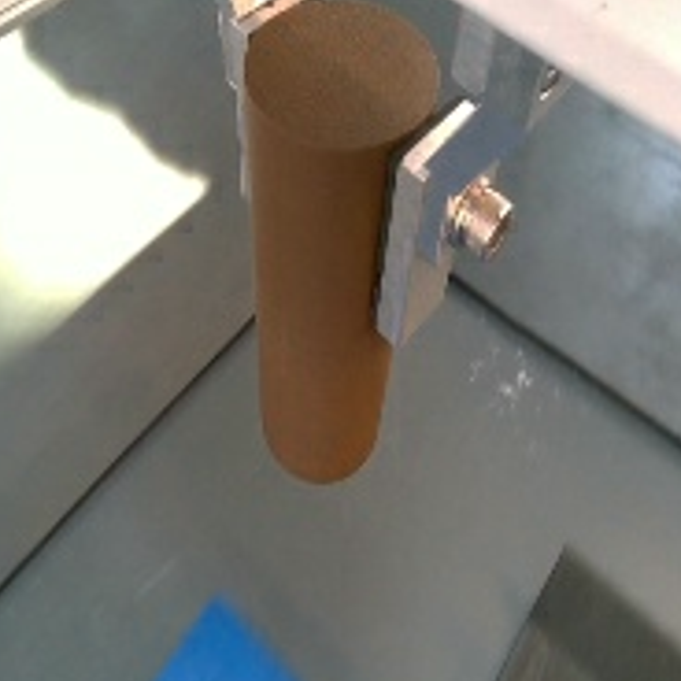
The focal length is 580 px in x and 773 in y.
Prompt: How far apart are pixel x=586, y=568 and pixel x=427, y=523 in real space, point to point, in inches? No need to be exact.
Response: Straight line: 4 in.

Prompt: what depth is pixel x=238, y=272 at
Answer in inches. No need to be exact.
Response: That's 17 in.

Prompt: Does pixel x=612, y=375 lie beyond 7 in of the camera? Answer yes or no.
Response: yes

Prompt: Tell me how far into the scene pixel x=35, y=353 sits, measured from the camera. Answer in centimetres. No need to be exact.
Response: Estimated at 35 cm.

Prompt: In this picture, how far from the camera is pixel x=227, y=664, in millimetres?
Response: Close to 282 mm.

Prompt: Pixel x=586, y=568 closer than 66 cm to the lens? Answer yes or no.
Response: yes

